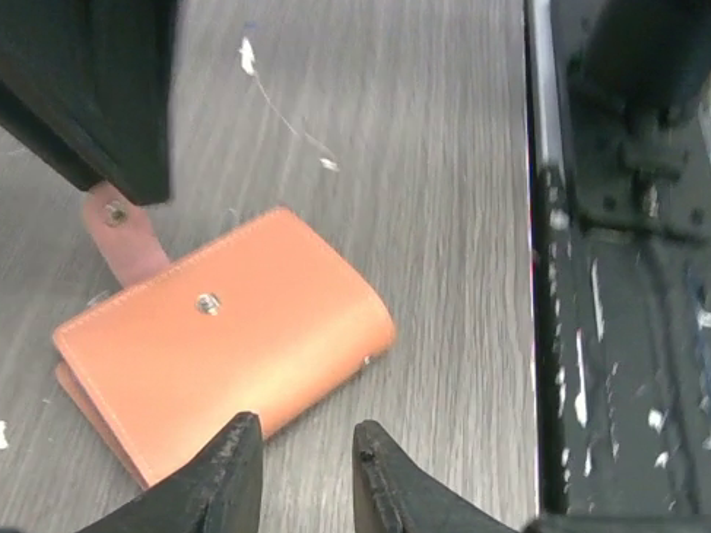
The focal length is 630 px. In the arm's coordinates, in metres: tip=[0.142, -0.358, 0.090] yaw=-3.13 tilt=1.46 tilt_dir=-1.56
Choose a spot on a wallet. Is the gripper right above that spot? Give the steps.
Wallet: at (241, 335)
Where the gripper would land: (297, 529)
Offset right in the image ≈ -0.022 m
Offset up in the image ≈ 0.062 m
Image right, in the arm's axes = (cos(yaw), sin(yaw)) = (cos(-3.13), sin(-3.13)) = (-1.000, -0.012)
Image up, in the arm's axes = (-sin(yaw), cos(yaw)) = (0.012, -1.000)
Move = offset right × image right + offset up × image up = -0.022 × (-1.000, -0.012) + 0.062 × (0.012, -1.000) = (0.023, -0.062) m
Goal = tip + move = (0.142, -0.358) + (0.023, -0.062) = (0.165, -0.420) m
Length of the move = √(0.023² + (-0.062)²) = 0.066 m
Lined up (within 0.02 m)? 0.066 ≥ 0.02, so no
